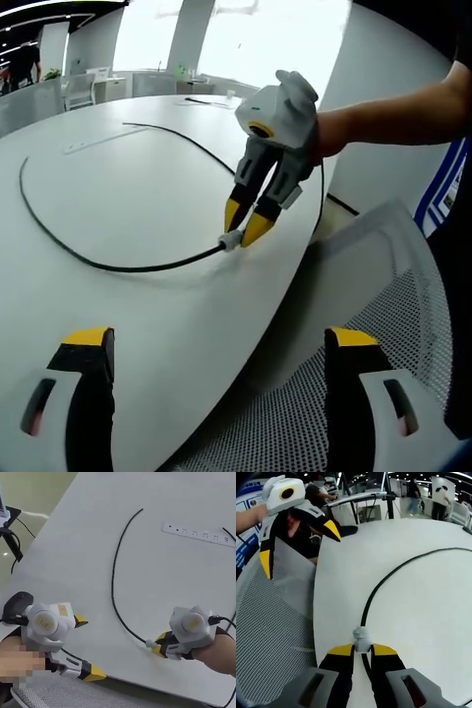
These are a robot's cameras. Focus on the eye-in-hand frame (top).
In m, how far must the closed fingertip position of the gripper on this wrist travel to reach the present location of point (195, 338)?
0.10

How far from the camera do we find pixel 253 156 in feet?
0.80

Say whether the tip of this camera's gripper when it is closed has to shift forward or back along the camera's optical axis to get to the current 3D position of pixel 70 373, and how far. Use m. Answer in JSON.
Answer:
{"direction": "back", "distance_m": 0.068}

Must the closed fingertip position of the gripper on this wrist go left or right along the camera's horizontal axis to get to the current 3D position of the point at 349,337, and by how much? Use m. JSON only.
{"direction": "right", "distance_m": 0.065}

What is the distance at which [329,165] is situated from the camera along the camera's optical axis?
31.30 inches

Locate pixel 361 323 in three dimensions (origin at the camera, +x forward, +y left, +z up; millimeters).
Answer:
(189, -143, -96)

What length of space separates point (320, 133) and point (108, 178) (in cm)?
37.3

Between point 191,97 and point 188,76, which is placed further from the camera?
point 188,76

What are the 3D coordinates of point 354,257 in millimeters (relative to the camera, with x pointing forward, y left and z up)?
(295, -191, -33)

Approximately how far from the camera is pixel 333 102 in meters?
1.82

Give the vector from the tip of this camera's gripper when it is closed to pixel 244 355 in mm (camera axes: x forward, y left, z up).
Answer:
(81, -17, -67)

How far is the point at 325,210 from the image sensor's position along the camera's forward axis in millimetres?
2188

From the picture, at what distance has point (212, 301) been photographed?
0.23 metres

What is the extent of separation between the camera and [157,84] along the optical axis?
1526 mm

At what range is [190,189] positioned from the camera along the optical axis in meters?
0.38

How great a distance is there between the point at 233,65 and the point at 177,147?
2673mm

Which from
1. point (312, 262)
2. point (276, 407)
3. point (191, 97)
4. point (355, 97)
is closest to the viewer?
point (276, 407)

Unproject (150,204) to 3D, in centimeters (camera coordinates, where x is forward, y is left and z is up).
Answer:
(32.0, 14.1, 5.3)

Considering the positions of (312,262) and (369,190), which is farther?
(369,190)

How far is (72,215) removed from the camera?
25.2cm

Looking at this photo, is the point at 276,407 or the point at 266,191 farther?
the point at 266,191

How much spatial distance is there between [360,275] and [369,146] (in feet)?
7.66

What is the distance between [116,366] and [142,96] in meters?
2.10

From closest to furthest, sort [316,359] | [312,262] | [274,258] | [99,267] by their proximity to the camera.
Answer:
[316,359] → [99,267] → [274,258] → [312,262]

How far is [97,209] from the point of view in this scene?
27.7cm

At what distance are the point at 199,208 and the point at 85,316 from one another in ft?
0.80

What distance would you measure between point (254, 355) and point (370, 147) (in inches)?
98.23
